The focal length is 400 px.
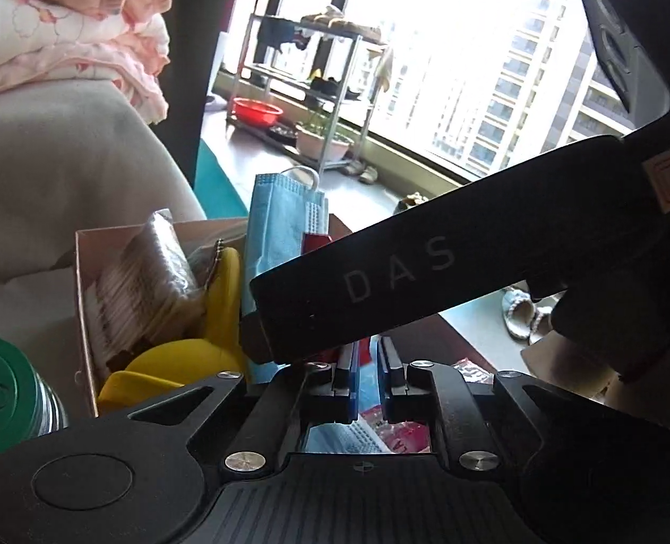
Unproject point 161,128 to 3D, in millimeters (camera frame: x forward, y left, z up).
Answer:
(810, 403, 323)

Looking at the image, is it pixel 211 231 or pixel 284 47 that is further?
pixel 284 47

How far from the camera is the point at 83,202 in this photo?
233mm

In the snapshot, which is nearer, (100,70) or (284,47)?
(100,70)

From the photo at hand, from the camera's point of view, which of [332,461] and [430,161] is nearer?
[332,461]

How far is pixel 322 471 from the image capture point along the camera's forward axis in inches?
2.45

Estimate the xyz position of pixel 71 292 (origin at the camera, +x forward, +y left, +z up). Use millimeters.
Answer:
(242, 191, -17)

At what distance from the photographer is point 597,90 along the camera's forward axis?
144.4 cm

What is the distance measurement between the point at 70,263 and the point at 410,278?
0.291 meters

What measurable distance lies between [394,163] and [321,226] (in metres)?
2.011

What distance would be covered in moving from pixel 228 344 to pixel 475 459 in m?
0.124

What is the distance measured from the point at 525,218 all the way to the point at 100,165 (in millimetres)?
261

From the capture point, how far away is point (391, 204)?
1972 millimetres

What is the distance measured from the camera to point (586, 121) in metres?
1.535

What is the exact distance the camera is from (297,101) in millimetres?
2486

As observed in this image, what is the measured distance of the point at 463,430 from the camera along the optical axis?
0.227 feet

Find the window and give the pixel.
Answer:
(466,33)

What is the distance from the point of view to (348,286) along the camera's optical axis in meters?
0.068
